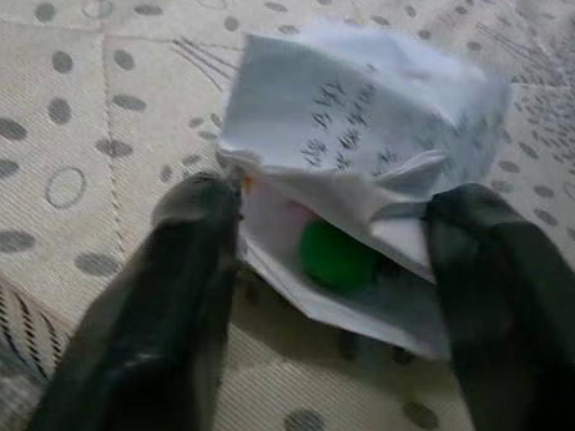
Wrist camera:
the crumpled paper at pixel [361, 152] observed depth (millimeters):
109
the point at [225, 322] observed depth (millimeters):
84
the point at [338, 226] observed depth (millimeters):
102
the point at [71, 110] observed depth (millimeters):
135
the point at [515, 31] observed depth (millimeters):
246
